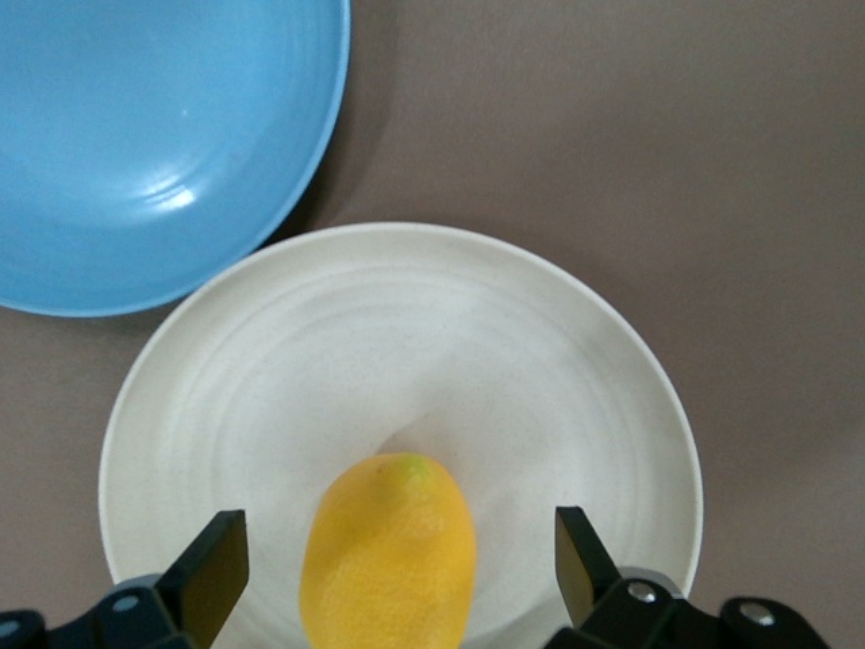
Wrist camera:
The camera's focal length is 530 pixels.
Closer to the TCP: the blue plate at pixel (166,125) or the lemon?
[1] the blue plate
[2] the lemon
2
